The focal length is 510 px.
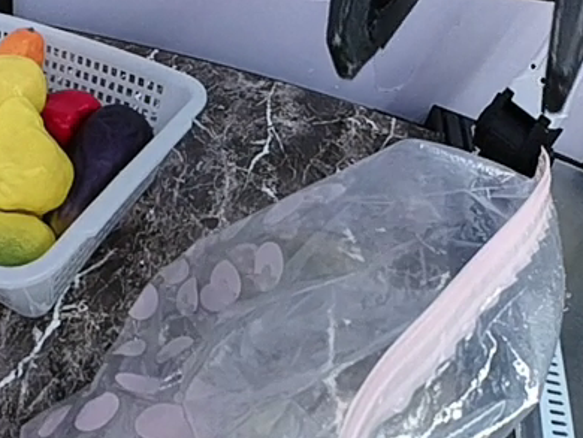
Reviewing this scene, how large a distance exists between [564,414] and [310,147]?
1.300ft

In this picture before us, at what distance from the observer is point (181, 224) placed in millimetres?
460

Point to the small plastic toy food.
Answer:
(20, 160)

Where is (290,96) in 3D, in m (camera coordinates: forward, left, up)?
(0.662, 0.002, 0.161)

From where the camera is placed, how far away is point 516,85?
1.548 ft

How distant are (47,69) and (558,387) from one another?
0.592 metres

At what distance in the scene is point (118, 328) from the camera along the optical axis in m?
0.371

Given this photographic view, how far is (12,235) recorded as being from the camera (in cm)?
32.0

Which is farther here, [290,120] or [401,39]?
[401,39]

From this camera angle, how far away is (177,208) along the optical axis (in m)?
0.474

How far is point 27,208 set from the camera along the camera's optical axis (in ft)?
1.091

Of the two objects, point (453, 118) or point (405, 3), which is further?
point (453, 118)

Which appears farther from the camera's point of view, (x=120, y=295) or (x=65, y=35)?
(x=65, y=35)

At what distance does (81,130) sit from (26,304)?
0.515 ft

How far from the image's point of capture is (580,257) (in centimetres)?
57.1

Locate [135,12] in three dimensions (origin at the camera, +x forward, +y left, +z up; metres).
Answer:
(0.717, 0.239, 0.315)

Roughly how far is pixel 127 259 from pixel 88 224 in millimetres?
119

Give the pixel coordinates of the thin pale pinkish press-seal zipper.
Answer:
[453,326]

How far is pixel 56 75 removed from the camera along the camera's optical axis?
471mm
